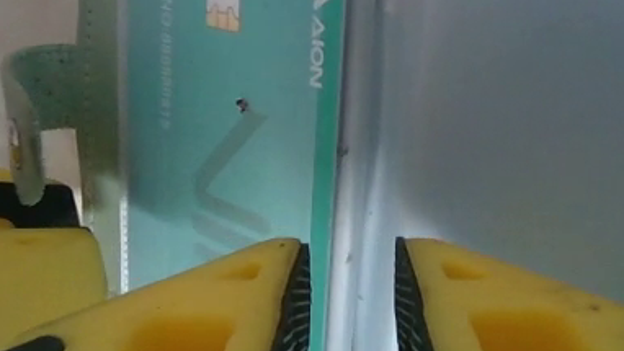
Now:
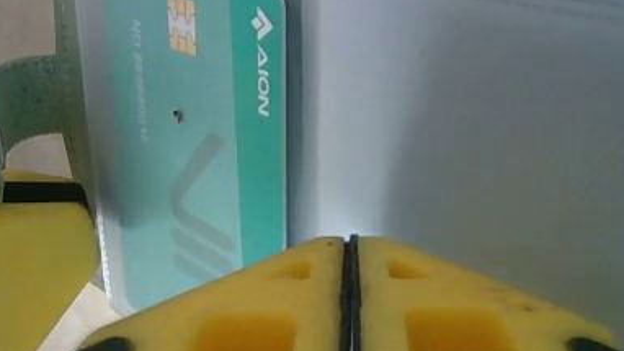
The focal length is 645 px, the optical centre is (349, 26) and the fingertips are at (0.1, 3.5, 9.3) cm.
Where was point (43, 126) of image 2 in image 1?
[51, 120]
